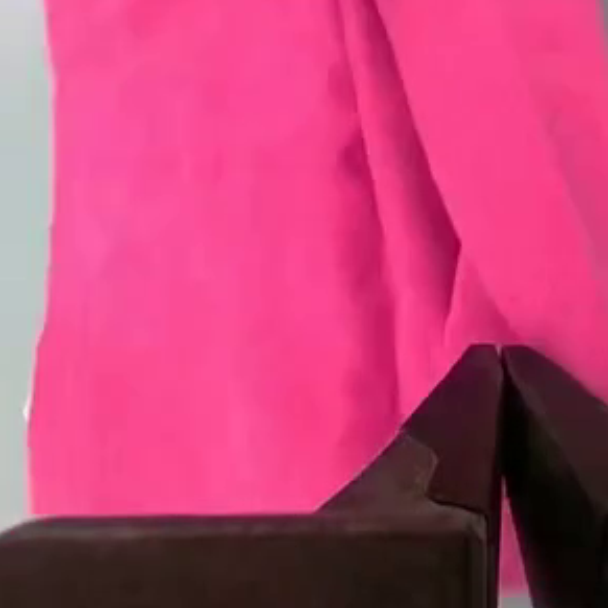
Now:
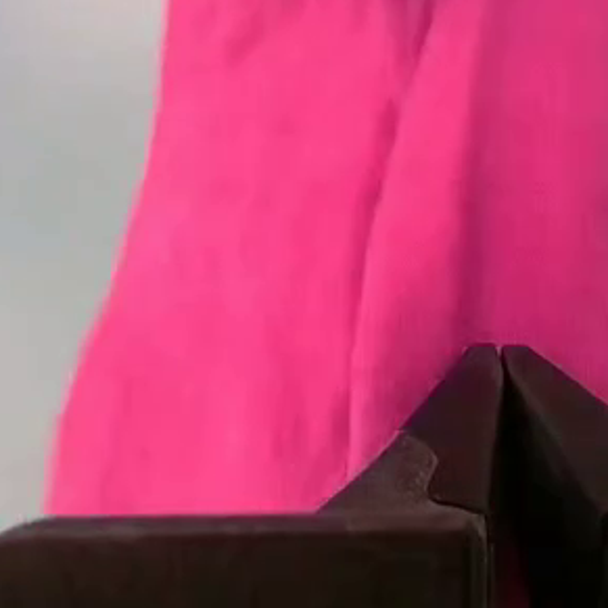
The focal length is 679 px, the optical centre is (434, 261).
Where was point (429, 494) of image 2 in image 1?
on the gripper
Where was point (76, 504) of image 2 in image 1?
[73, 510]
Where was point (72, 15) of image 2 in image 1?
out of view
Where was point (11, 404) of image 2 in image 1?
out of view
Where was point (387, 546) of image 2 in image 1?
on the gripper
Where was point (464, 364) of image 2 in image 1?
on the gripper
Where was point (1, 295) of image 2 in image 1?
out of view
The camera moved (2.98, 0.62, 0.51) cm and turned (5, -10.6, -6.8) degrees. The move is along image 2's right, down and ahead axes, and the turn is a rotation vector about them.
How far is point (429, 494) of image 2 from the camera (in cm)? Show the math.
In image 1: it moves with the camera, so can't triangulate
Depth: about 6.1 cm
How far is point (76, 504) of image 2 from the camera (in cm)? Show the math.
In image 1: (73, 510)
Lens distortion: small
With the camera's turn undone = (73, 510) rotated by (-5, 10.6, 6.8) degrees = (184, 520)
Disparity in x = 184 - 76 = 108 px
Pixels from centre = 184 - 434 = -250 px
Depth = (focal length * move right - pixels from centre * move ahead) / disparity = (679 * 2.98 - (-250) * 0.51) / 108 = (2023.42 - (-127.5)) / 108 = 2150.92 / 108 = 19.9 cm
